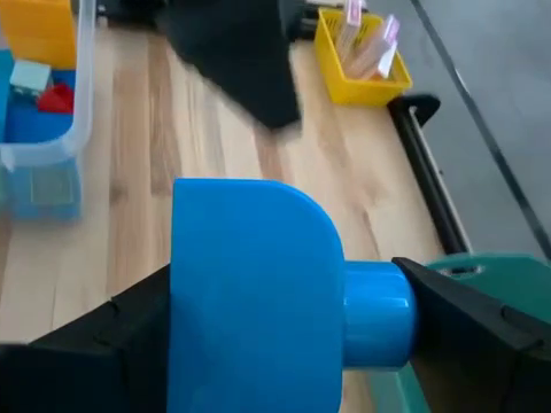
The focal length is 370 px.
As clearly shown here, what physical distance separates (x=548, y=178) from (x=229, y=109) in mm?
2270

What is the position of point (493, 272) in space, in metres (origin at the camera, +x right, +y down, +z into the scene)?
(0.211, 0.064, 0.371)

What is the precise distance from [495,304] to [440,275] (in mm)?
17

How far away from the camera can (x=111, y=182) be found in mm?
399

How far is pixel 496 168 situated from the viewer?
2044 mm

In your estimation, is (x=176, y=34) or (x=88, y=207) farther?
(x=88, y=207)

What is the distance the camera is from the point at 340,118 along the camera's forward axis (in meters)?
0.55

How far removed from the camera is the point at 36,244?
1.133ft

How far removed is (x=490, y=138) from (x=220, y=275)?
2443 millimetres

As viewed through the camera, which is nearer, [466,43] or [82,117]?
[82,117]

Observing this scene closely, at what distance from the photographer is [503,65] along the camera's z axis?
2574 mm

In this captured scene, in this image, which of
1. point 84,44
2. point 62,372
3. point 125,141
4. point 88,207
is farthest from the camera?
point 125,141

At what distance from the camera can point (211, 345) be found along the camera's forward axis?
77 millimetres

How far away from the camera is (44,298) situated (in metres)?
0.33

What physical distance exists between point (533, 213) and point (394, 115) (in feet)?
5.85

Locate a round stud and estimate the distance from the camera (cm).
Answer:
(379, 316), 8.3 cm

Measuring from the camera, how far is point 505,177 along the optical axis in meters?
2.03

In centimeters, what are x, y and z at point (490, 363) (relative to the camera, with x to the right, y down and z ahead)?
(3.8, 2.8, 6.7)
